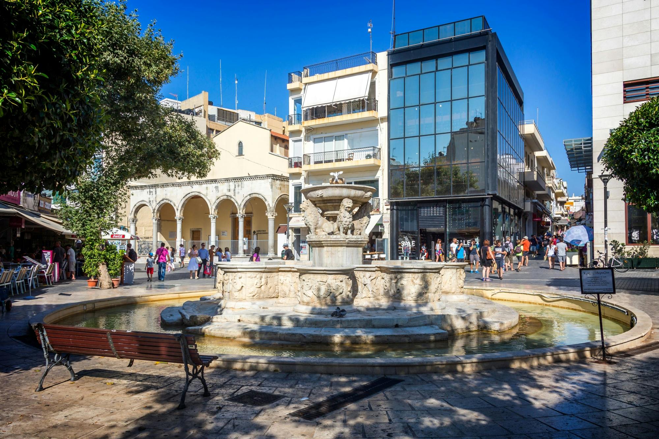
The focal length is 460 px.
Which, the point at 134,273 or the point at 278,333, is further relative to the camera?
the point at 134,273

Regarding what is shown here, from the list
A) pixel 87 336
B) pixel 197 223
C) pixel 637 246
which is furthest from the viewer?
pixel 197 223

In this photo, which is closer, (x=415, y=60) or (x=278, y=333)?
(x=278, y=333)

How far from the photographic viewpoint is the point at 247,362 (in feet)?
18.5

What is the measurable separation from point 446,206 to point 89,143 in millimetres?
23284

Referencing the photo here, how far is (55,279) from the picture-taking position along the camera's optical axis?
57.5 feet

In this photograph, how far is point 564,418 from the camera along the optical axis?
4.11 meters

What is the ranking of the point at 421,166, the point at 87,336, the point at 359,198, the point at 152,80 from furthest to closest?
the point at 421,166 → the point at 152,80 → the point at 359,198 → the point at 87,336

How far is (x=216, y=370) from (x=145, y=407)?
133cm

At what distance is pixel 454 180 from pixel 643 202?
14204mm

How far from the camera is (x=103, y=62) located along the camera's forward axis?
13922 mm

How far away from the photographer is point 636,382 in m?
5.16

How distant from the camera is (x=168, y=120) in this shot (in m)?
18.2

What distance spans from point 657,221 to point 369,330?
66.1 ft

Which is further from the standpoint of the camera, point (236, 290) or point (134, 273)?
point (134, 273)

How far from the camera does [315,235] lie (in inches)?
416

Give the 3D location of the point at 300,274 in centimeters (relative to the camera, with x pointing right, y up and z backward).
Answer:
(-56, -106, -880)

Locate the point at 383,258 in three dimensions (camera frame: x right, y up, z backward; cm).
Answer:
(276, -201, -2369)

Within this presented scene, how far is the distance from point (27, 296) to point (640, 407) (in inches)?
566

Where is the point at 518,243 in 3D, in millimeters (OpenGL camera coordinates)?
(11950, -1521, -29031)

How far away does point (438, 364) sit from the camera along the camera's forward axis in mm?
5551

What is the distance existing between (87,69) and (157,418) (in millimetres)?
4214

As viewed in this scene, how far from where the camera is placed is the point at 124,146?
16.6m
